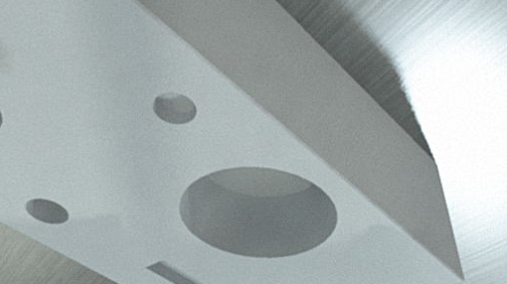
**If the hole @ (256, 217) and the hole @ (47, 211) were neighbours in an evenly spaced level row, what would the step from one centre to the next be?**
Approximately 6.4 centimeters.

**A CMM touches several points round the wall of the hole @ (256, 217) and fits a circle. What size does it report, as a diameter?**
Approximately 4.5 centimeters.

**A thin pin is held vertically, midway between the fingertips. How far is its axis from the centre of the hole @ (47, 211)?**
Approximately 6.9 centimeters.

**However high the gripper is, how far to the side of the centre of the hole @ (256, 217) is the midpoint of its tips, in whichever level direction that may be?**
Approximately 1.1 centimeters.

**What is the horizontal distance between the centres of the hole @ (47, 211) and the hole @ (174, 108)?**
Approximately 6.4 centimeters.

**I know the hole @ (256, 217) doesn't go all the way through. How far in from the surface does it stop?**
Approximately 2.4 centimeters.

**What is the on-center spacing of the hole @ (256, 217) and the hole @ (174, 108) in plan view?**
Approximately 4.6 centimeters.

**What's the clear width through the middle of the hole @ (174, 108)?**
Approximately 1.0 centimeters.

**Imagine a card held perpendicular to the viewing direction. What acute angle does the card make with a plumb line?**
Approximately 42 degrees.

